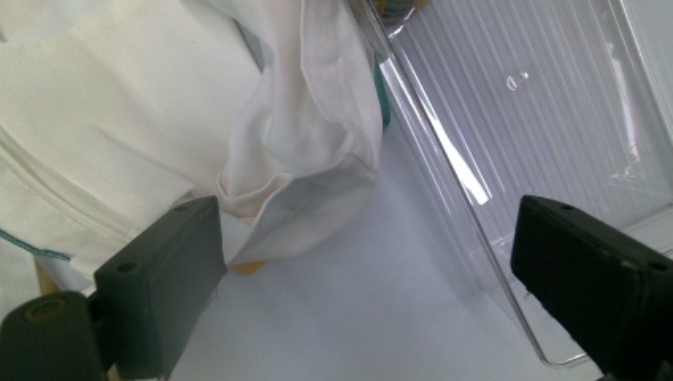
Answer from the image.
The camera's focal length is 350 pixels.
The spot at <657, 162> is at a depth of 9.0 in.
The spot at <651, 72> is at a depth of 8.6 in.
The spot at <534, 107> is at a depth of 8.8 in.
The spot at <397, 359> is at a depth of 10.2 in.
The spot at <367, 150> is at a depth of 5.7 in.
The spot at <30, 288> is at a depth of 9.0 in.
